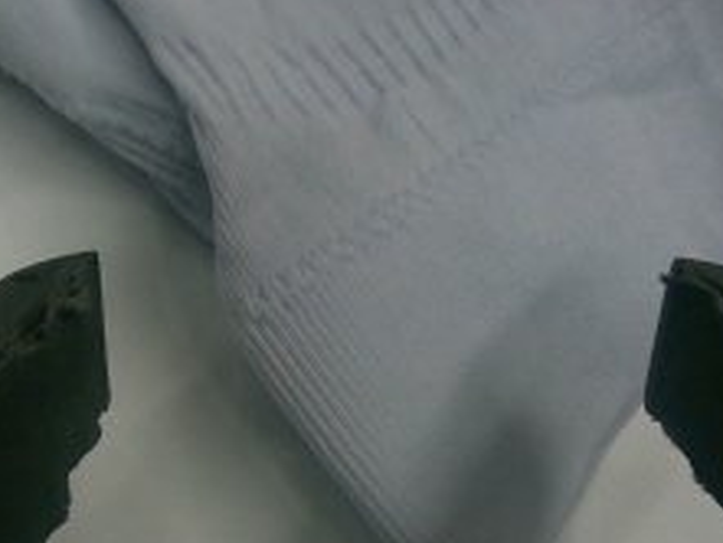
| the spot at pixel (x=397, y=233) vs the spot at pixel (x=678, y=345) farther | spot at pixel (x=397, y=233) |
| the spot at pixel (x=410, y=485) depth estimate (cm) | 10.3 |
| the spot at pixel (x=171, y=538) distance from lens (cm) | 11.1 |
